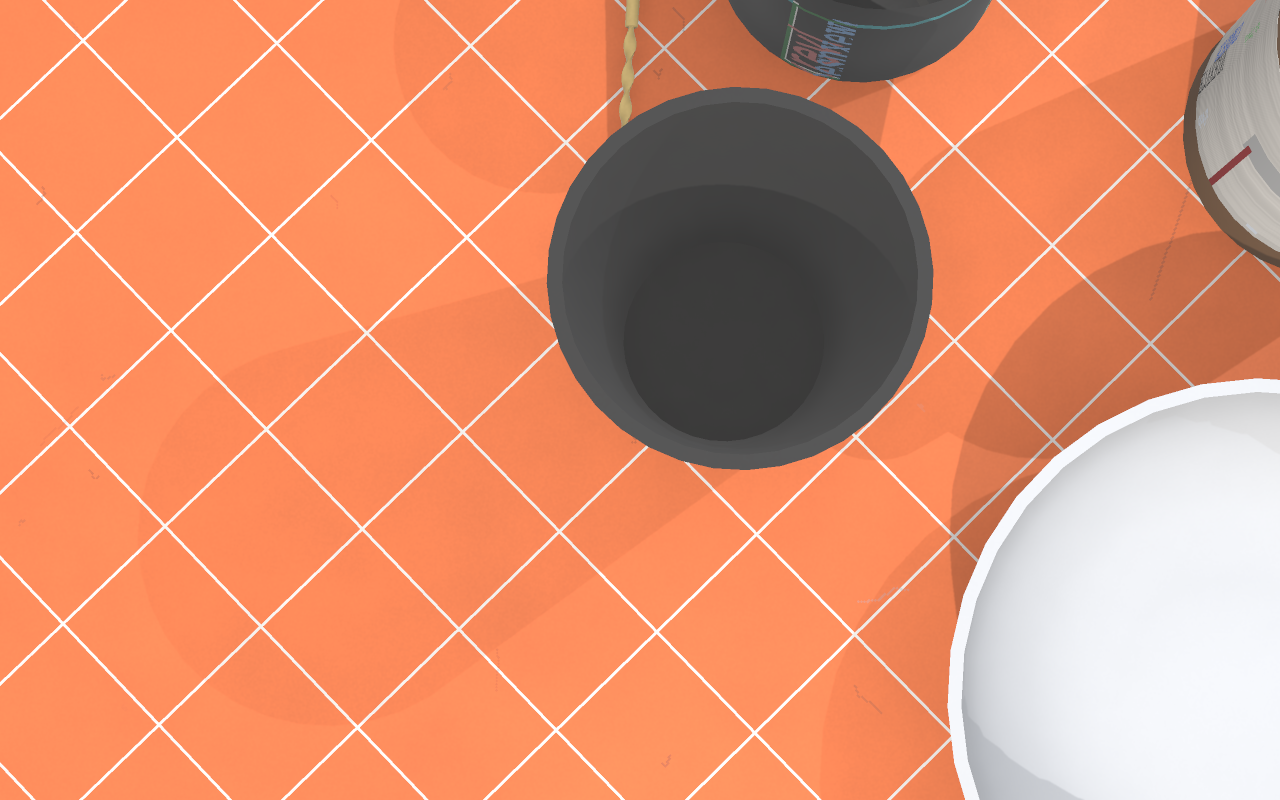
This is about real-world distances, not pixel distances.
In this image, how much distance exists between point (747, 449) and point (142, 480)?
0.519ft

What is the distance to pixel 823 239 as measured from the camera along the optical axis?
598 mm

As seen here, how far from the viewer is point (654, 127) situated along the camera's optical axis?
0.536 metres

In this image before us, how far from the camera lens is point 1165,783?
2.046ft

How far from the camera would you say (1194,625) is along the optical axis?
2.058ft

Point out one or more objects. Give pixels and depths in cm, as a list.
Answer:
- cup [740, 278]: 63.5 cm

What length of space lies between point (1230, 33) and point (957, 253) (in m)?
0.080

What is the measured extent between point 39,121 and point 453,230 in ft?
0.332

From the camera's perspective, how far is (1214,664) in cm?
62.6

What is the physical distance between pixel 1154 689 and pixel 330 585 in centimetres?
19.1

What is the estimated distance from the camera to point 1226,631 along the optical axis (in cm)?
62.7

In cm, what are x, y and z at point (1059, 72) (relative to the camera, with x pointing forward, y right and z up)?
(64.4, 9.9, 7.7)

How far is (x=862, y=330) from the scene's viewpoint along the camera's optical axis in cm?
58.6

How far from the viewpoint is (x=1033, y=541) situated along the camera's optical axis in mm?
613

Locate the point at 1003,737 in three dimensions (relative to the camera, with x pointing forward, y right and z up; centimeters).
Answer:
(61.4, 8.2, -7.6)
